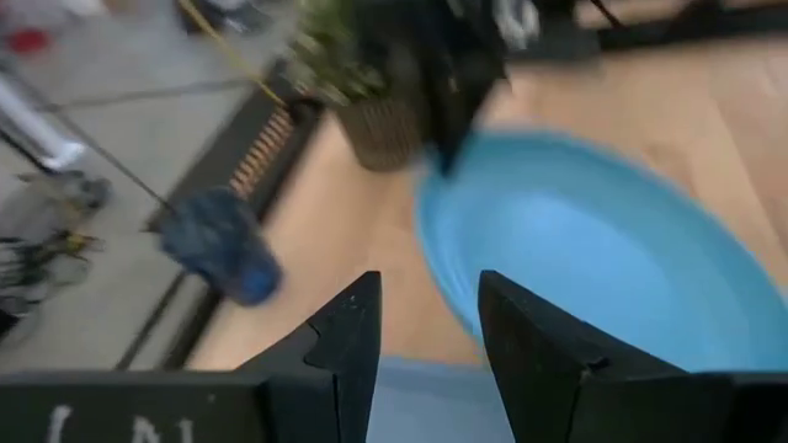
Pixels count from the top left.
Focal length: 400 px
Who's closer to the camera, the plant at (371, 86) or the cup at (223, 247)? cup
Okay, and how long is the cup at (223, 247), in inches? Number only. 5.3
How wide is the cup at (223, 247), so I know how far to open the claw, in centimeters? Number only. 7.7
